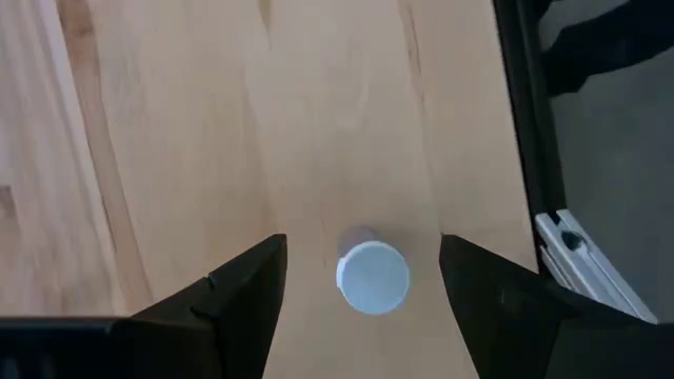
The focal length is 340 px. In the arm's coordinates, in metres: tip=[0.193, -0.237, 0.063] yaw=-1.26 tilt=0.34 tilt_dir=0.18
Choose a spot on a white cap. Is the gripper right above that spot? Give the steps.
White cap: pixel (373, 270)
Going straight down, the gripper lands at: (362, 240)
Error right in the image ≈ 0.004 m
Error up in the image ≈ -0.012 m
Image right, in the arm's axes = (cos(yaw), sin(yaw)) = (cos(-1.26), sin(-1.26)) = (0.306, -0.952)
Image up, in the arm's axes = (-sin(yaw), cos(yaw)) = (0.952, 0.306)
Move = error right · image right + error up · image up = 0.004 · (0.306, -0.952) + (-0.012) · (0.952, 0.306) = (-0.010, -0.007) m
Goal = tip + move = (0.193, -0.237) + (-0.010, -0.007) = (0.183, -0.244) m
Length of the move = √((-0.010)² + (-0.007)²) = 0.012 m
Lined up (within 0.02 m)? 0.012 < 0.02, so yes
